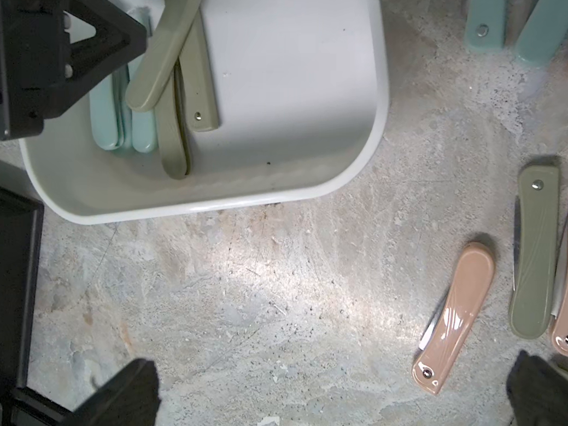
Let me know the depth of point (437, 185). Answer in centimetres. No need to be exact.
23 cm.
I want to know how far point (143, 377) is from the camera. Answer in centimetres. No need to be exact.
10 cm.
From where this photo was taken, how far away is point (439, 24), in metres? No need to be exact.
0.20 m.
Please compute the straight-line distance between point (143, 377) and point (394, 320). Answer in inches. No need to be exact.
8 in.
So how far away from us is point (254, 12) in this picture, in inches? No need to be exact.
9 in.
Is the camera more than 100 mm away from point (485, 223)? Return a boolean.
True
